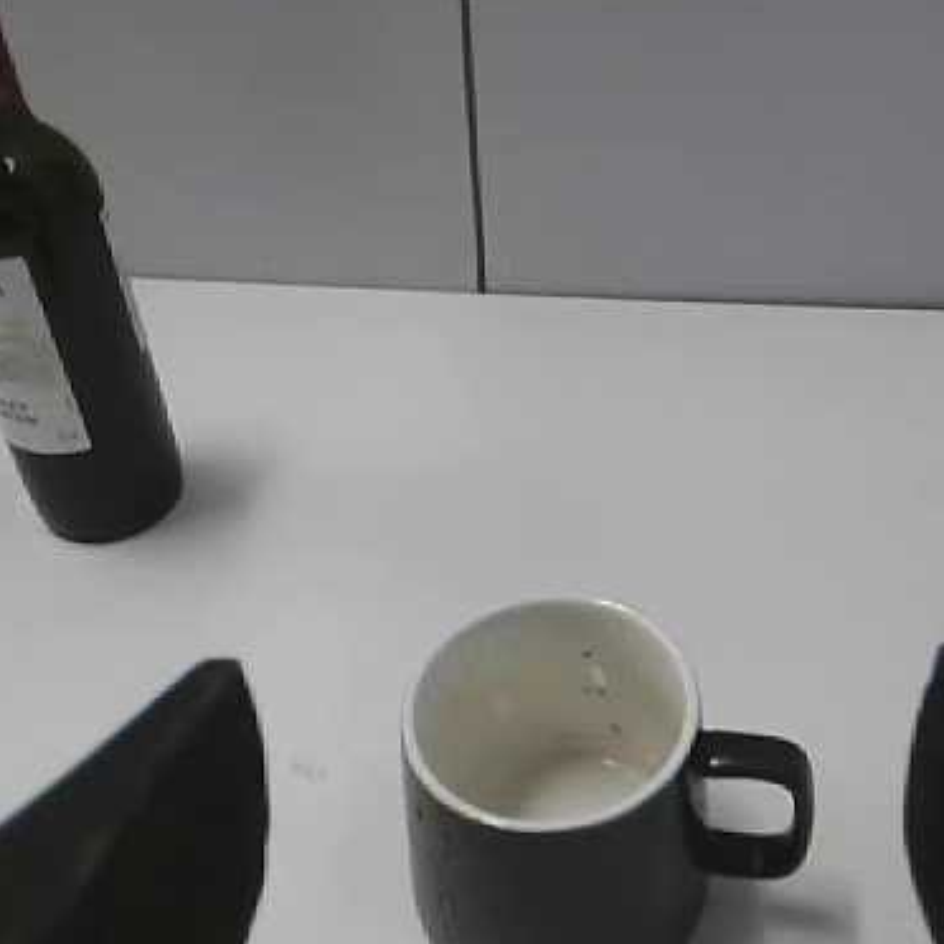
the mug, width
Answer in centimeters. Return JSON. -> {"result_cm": 9.8}
